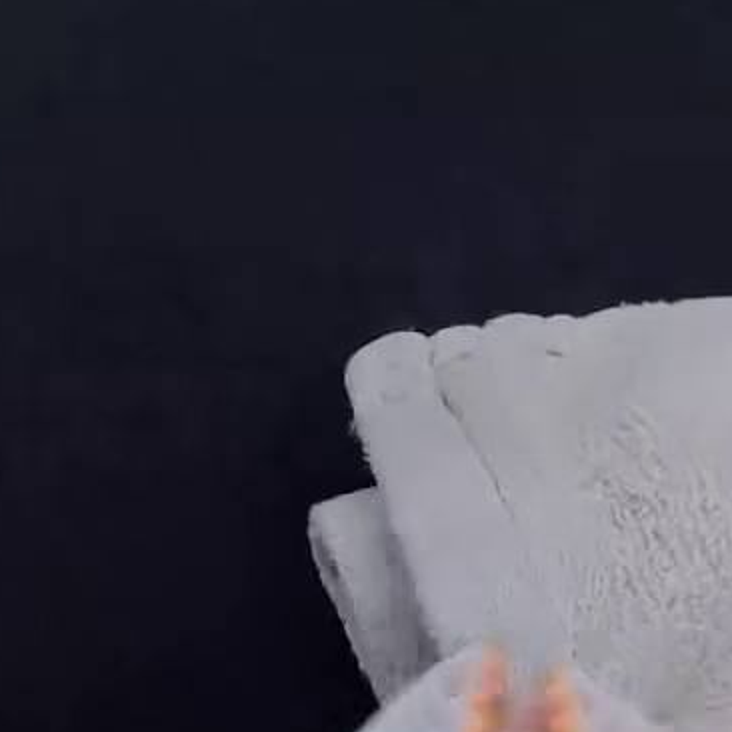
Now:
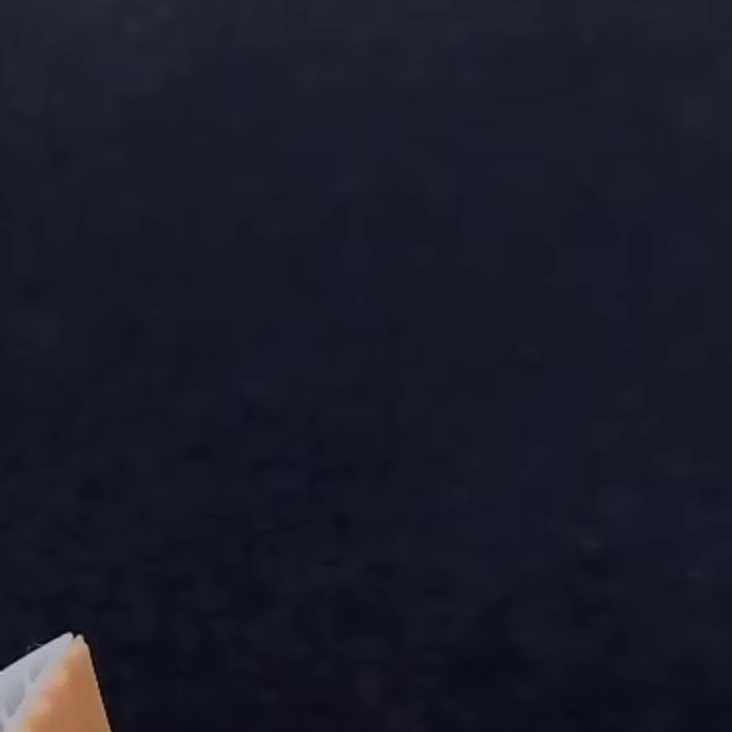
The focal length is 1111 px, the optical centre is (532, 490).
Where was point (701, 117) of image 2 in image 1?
out of view
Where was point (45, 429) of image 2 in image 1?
out of view
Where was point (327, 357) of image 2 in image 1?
[76, 173]
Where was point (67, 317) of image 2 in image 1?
out of view
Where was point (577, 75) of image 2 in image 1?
out of view
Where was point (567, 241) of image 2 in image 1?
out of view
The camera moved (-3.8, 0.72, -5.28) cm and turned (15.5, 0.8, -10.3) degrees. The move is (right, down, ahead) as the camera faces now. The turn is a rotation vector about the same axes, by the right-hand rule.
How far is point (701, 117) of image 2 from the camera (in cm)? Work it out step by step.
Same point in image 1: out of view, so can't triangulate
Depth by eye ~ 37.2 cm
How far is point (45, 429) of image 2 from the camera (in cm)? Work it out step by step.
Same point in image 1: out of view, so can't triangulate
Depth by eye ~ 23.0 cm
